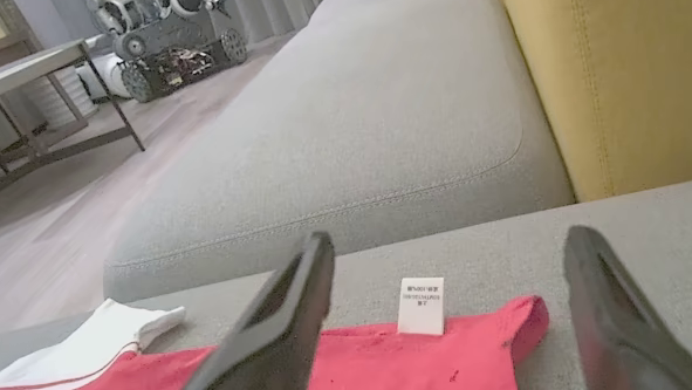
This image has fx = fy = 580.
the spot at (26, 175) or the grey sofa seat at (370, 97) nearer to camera The grey sofa seat at (370, 97).
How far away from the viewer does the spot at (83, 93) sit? 3.577 m.
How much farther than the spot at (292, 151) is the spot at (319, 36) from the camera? 0.580 m.
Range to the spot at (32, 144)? 2.972 m.
